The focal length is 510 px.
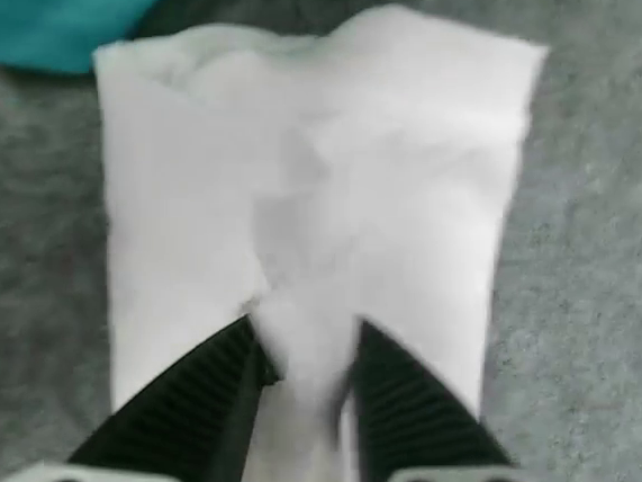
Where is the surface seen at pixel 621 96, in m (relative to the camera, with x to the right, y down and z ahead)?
(0.107, -0.051, 0.179)

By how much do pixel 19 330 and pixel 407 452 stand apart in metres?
0.11

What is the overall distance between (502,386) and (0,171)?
7.09 inches

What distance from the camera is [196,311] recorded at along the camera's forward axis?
0.444 feet

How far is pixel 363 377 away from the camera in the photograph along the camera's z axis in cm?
10.3

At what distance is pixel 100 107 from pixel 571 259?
6.59 inches

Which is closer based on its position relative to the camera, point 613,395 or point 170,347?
point 170,347

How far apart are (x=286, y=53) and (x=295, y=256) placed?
0.05 metres

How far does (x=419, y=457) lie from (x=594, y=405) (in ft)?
0.54

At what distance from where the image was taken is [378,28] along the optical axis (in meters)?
0.12

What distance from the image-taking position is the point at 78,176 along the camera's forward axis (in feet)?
0.45

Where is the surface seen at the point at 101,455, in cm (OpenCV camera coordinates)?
(-3.3, 3.3, 7.8)

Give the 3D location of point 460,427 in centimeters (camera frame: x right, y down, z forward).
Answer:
(2.4, 3.2, 8.9)

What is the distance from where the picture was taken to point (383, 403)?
9.5cm

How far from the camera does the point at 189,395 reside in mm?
95

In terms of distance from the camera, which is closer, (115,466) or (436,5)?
(115,466)

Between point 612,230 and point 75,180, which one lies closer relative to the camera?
point 75,180

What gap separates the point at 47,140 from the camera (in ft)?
0.44

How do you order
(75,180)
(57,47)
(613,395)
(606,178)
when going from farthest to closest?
(613,395) → (606,178) → (75,180) → (57,47)

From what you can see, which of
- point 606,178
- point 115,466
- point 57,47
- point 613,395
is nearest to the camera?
point 115,466

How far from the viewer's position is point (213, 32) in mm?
126

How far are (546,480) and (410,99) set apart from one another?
0.576 ft

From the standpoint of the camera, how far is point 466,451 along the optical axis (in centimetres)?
8.3
